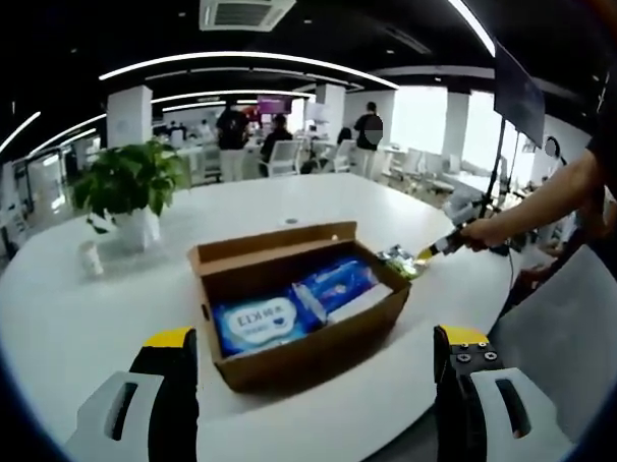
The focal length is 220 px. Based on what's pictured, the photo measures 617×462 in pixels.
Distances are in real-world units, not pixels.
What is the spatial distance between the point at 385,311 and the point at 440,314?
0.163 metres

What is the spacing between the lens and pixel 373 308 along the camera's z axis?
0.259m

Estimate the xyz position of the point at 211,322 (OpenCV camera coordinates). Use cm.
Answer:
(-12.8, 11.8, 24.4)

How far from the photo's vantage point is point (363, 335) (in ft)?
0.950

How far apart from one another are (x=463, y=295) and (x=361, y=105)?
7.163m

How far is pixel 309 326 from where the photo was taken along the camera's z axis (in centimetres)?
28.9

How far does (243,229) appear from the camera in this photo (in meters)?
0.622

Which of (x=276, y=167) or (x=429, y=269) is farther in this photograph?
(x=276, y=167)

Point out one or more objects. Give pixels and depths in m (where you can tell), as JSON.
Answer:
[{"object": "box", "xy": [300, 301], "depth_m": 0.322}, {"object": "potted plant", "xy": [127, 185]}]

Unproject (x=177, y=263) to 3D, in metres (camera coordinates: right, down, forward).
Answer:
(-0.319, 0.076, 0.452)

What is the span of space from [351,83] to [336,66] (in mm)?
1865

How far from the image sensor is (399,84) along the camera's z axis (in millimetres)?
4648

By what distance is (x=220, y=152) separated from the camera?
2659 millimetres

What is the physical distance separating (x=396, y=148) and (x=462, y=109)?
2.077 m

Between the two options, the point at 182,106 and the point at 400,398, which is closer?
the point at 400,398

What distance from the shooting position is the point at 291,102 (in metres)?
3.214

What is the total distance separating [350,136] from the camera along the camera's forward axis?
3209mm
